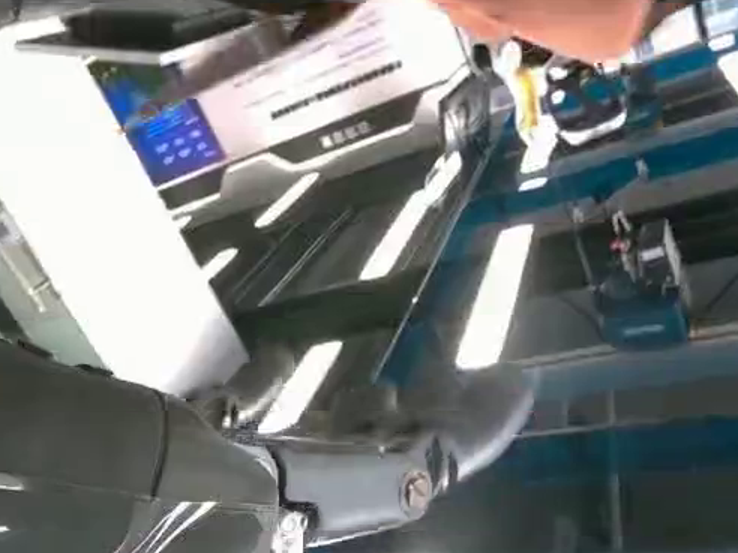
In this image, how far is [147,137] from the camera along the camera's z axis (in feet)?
29.06

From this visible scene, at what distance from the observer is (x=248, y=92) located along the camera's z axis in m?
8.28

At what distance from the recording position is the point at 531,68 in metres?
1.92

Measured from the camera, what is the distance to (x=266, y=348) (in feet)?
15.76
